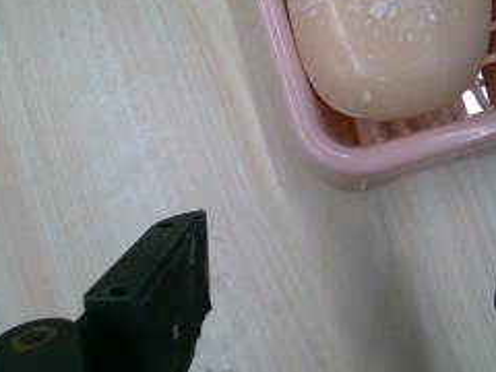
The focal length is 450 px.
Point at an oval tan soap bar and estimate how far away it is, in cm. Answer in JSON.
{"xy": [391, 15], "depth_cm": 11.8}
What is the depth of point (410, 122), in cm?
13.6
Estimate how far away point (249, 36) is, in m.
0.166
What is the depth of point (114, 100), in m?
0.169
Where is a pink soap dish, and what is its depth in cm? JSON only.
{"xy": [362, 151], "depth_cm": 12.8}
